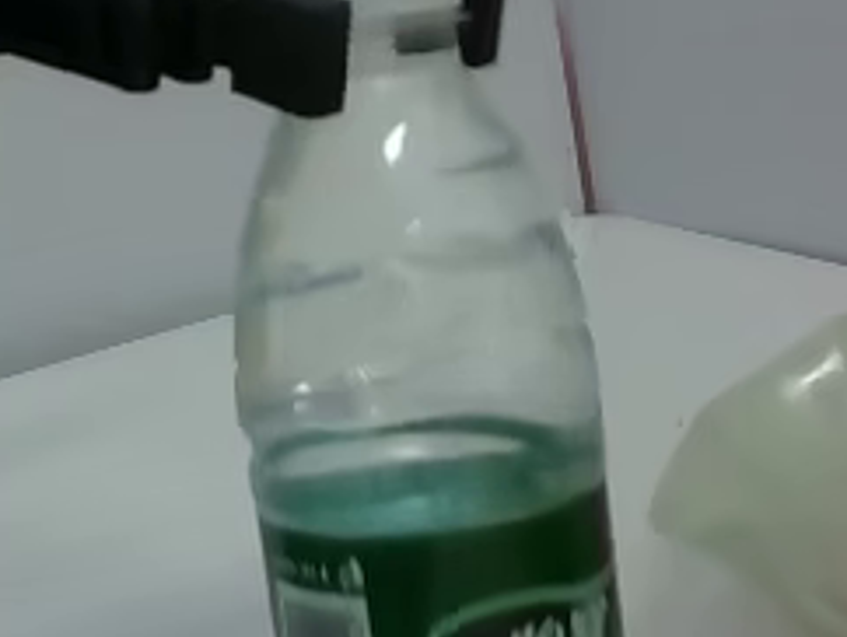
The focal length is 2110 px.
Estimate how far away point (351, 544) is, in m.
0.346
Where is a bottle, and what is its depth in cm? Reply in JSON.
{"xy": [418, 386], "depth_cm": 34.3}
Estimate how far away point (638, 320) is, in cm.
78.9
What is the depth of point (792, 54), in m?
0.803
